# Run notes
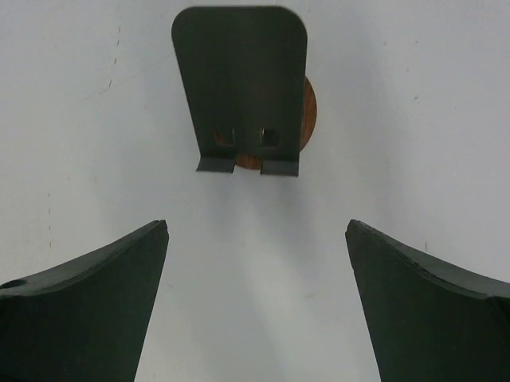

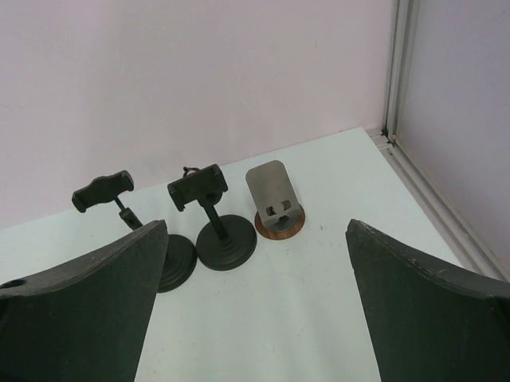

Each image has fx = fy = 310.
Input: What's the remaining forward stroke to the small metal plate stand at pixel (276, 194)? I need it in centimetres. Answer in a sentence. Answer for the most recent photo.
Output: The fingertips would draw level with the small metal plate stand at pixel (276, 194) after a forward move of 24.2 centimetres.
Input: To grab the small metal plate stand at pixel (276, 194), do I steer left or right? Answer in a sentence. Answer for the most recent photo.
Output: Relative to my fingers, the small metal plate stand at pixel (276, 194) is on my right.
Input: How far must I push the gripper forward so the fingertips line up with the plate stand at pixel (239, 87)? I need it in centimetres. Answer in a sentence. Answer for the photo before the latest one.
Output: Looking down the gripper's axis, the fingertips are behind the plate stand at pixel (239, 87) by 6.7 centimetres.
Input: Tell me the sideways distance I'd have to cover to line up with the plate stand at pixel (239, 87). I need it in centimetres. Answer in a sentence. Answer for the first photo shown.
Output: Lining my fingers up with the plate stand at pixel (239, 87) takes a sideways move of 0.9 centimetres to the left.
